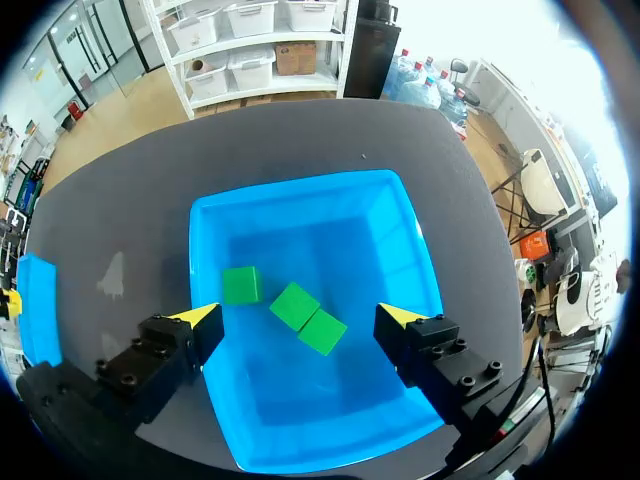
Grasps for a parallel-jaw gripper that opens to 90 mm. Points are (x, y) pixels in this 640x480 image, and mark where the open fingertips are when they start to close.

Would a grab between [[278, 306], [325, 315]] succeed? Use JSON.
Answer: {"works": false, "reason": "too_narrow"}

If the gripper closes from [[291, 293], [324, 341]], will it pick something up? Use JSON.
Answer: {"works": false, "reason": "too_narrow"}

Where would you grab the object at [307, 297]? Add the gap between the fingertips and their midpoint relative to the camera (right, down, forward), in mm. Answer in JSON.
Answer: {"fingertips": [[287, 339], [327, 296]], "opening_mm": 54, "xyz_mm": [0, 76, 178]}

